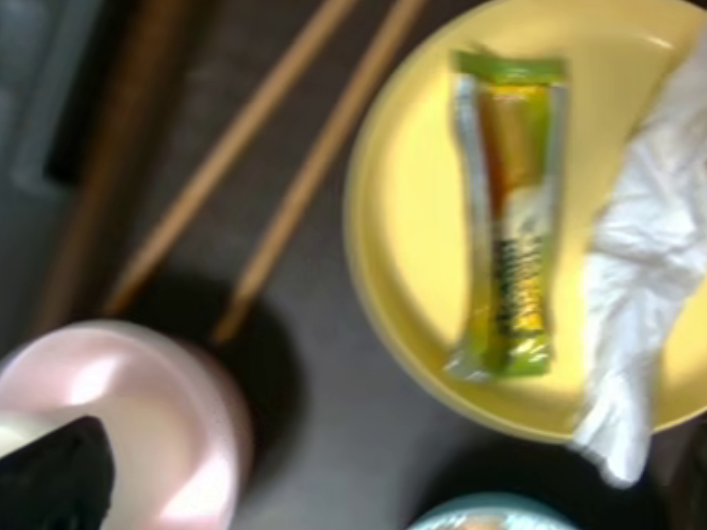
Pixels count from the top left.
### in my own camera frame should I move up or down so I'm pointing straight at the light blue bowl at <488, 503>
down

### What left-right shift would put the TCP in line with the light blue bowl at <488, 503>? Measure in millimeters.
right 41

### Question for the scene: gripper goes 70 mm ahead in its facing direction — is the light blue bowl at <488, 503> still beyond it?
yes

